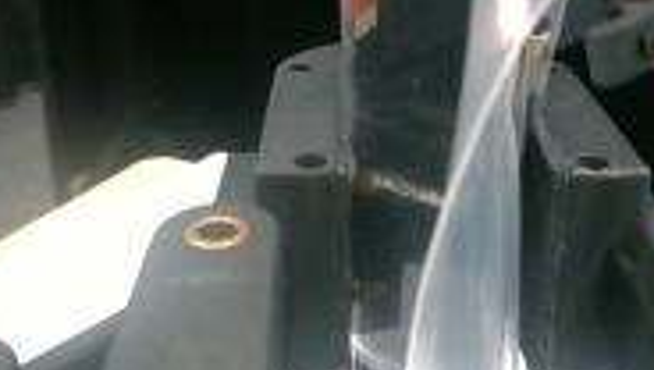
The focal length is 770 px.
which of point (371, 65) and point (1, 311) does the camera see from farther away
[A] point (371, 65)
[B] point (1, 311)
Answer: B
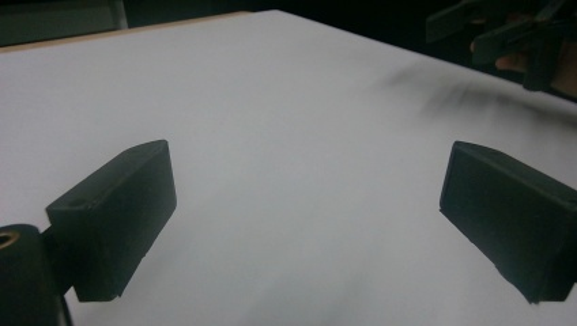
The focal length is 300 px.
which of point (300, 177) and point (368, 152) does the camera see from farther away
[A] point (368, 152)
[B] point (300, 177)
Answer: A
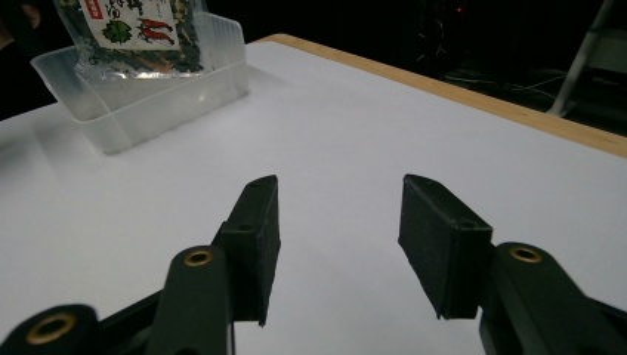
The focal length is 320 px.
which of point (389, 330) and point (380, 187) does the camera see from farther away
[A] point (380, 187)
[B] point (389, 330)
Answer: A
